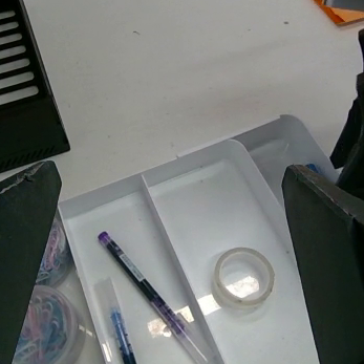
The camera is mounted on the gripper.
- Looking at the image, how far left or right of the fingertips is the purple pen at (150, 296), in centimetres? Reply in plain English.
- The lateral shift required before the jaws line up with the purple pen at (150, 296) is 2.3 centimeters to the left.
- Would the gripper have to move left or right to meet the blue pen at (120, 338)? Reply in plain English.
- For alignment with the blue pen at (120, 338), the direction of travel is left.
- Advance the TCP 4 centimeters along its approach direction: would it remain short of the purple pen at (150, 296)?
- no
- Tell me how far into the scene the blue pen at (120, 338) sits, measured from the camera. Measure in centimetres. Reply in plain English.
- The blue pen at (120, 338) sits 33.2 centimeters from the camera.
